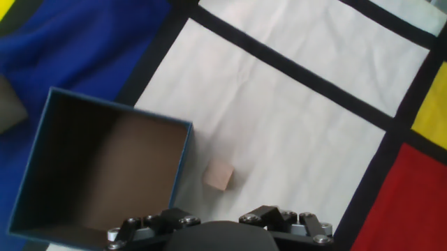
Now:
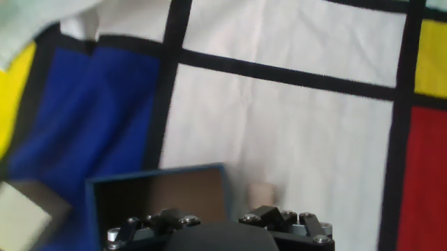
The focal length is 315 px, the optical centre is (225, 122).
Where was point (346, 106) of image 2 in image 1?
[339, 118]
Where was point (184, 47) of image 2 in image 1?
[200, 3]
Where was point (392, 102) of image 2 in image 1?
[384, 132]
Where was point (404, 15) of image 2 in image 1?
[427, 50]
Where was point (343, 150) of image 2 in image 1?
[320, 160]
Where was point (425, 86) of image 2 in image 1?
[424, 126]
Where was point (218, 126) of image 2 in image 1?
[204, 92]
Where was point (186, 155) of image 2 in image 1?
[163, 109]
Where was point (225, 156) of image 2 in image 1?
[200, 124]
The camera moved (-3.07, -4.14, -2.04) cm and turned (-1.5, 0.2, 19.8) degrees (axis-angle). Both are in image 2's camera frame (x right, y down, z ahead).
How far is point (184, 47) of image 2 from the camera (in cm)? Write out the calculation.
Match in image 1: (200, 3)
Lens distortion: small
Corrected for the turn = (200, 3) rotated by (1.5, -0.2, -19.8) degrees = (158, 10)
Disparity in y = 10 - 47 = -37 px
Pixels from centre = 10 - 122 = -112 px
Depth = (focal length * move down - pixels from centre * move ahead) / disparity = (315 * (-4.14) - (-112) * (-2.04)) / (-37) = (-1304.1 - 228.48) / (-37) = -1532.58 / (-37) = 41.4 cm
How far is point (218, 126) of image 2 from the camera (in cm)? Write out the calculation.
Match in image 1: (204, 92)
Lens distortion: small
Corrected for the turn = (204, 92) rotated by (1.5, -0.2, -19.8) degrees = (193, 93)
Disparity in y = 93 - 126 = -33 px
Pixels from centre = 93 - 122 = -29 px
Depth = (focal length * move down - pixels from centre * move ahead) / disparity = (315 * (-4.14) - (-29) * (-2.04)) / (-33) = (-1304.1 - 59.16) / (-33) = -1363.26 / (-33) = 41.3 cm
